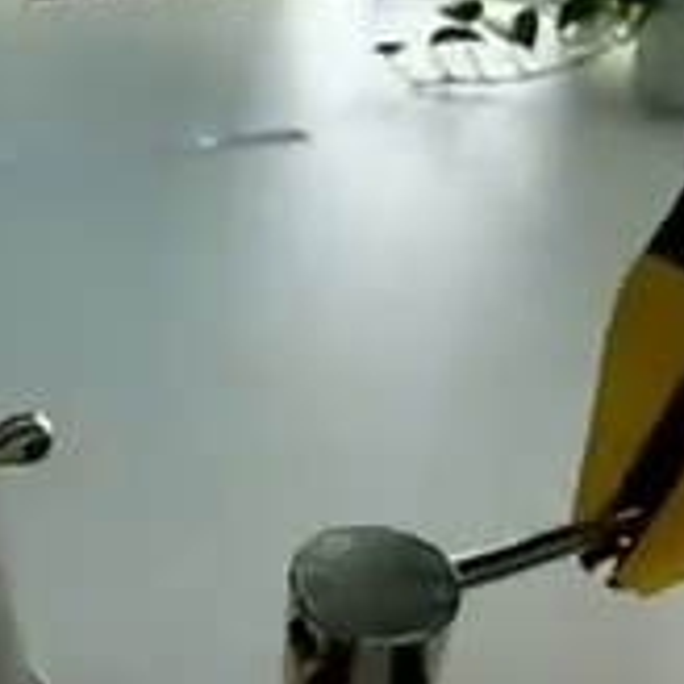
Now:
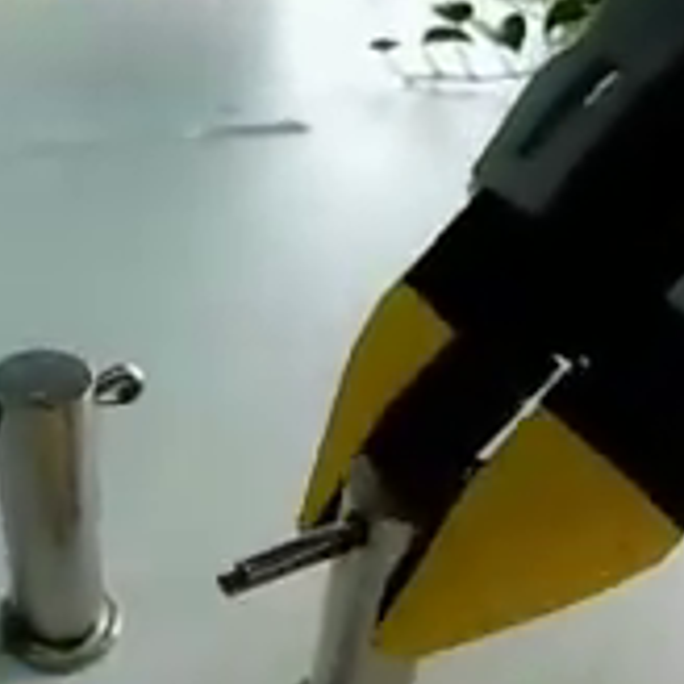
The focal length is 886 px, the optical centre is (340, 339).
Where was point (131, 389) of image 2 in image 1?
[40, 443]
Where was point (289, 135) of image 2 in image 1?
[290, 143]
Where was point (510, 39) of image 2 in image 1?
[522, 37]
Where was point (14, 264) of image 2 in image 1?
out of view
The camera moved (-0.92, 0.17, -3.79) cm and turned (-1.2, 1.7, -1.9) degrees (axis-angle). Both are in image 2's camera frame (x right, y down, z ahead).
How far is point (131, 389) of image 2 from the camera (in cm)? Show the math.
Same point in image 1: (40, 443)
Lens distortion: too large to triangulate
Depth: about 15.8 cm
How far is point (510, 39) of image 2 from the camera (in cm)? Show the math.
Same point in image 1: (522, 37)
Lens distortion: too large to triangulate
Depth: about 63.4 cm
